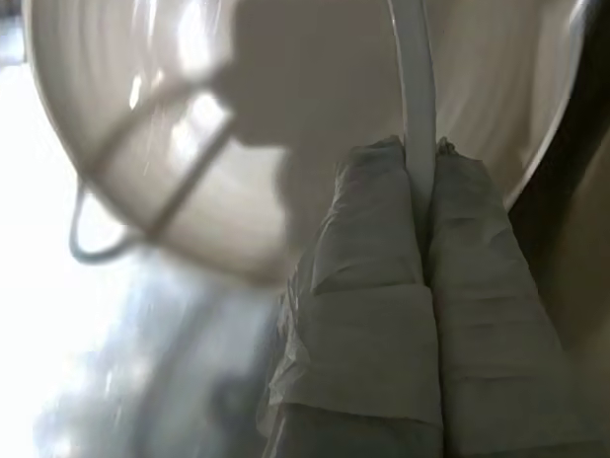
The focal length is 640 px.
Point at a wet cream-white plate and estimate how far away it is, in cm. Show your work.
Pixel: (214, 49)
Edge pixels: (33, 64), (574, 64)
Span in pixels = 574 - 33 = 541 px
Physical span ≈ 21.0 cm
Depth = focal length · physical span / span in pixels = 640 · 21.0 / 541 = 24.8 cm
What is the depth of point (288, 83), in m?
0.254
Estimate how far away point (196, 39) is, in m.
0.245
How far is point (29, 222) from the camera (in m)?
0.261
